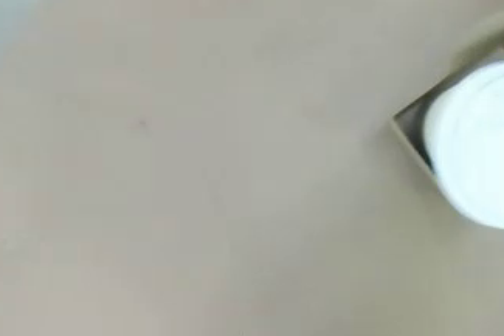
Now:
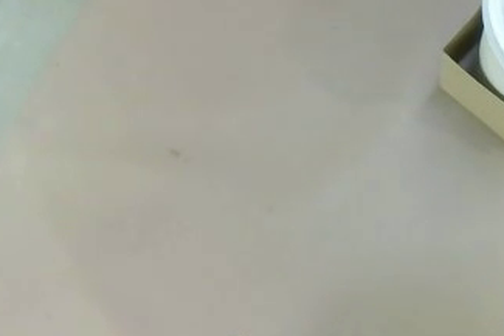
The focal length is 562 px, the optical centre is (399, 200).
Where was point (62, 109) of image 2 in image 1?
[51, 51]
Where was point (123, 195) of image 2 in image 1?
[92, 148]
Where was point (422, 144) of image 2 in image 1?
[367, 170]
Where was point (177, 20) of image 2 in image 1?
out of view
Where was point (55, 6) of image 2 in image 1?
out of view
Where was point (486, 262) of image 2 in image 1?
[397, 285]
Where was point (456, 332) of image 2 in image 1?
out of view
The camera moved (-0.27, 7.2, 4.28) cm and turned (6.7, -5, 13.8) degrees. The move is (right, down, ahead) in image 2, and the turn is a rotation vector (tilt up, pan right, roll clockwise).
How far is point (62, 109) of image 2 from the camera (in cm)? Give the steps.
In image 1: (51, 51)
Lens distortion: too large to triangulate
Depth by eye ≈ 43.1 cm
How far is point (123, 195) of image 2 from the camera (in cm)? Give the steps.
In image 1: (92, 148)
Lens distortion: too large to triangulate
Depth by eye ≈ 42.5 cm
